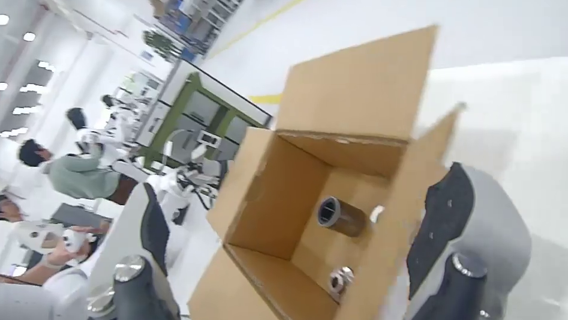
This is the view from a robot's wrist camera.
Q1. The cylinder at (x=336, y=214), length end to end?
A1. Somewhere around 84 mm.

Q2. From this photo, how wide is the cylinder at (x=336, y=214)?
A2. About 47 mm across.

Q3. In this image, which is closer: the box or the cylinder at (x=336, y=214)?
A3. The box.

